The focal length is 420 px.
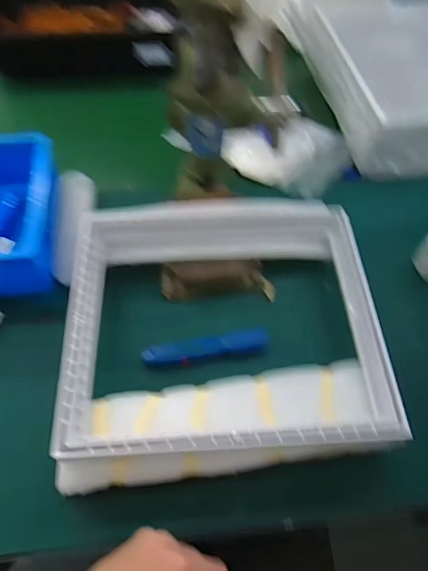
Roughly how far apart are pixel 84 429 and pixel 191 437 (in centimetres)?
10.4

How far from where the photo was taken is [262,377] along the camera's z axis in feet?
1.463

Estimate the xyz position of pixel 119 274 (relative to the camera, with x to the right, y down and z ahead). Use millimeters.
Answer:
(-118, -14, 537)

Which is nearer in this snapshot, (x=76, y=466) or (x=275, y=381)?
(x=76, y=466)

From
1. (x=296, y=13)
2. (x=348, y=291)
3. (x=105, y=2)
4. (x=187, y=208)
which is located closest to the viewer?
(x=296, y=13)

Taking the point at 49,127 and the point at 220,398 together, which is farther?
the point at 49,127

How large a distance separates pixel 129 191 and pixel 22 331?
0.412 meters

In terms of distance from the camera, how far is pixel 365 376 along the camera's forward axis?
0.439 m

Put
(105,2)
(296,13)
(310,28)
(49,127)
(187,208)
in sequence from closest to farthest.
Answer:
(296,13) → (187,208) → (310,28) → (49,127) → (105,2)

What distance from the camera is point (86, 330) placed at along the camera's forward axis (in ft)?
1.479

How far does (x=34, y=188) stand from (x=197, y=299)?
23.4cm

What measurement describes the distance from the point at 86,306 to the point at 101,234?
97 millimetres

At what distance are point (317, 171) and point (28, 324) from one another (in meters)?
0.445

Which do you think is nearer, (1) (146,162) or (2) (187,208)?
(2) (187,208)

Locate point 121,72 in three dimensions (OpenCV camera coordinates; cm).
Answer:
(-16.7, -38.3, 75.9)

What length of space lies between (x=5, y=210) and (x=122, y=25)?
0.521 metres

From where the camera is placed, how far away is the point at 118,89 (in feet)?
2.530

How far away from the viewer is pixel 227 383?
444mm

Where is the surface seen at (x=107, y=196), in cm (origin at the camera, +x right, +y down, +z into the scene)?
(-21.0, -17.5, 83.6)

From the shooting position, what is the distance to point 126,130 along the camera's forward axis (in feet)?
2.659

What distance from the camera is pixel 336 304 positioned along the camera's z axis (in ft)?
1.631

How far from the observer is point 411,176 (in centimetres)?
60.5

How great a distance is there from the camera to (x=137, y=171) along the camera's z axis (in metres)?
0.845
